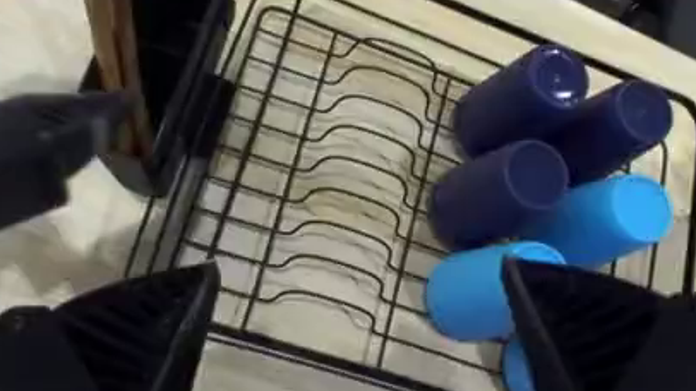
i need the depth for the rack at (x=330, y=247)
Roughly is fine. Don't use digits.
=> fifty-three centimetres
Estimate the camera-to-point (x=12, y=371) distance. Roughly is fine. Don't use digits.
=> fourteen centimetres
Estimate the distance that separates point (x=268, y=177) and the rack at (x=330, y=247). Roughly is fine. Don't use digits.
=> eight centimetres
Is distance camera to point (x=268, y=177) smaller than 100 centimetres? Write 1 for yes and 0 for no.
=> 1
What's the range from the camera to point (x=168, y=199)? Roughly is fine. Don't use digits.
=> fifty centimetres
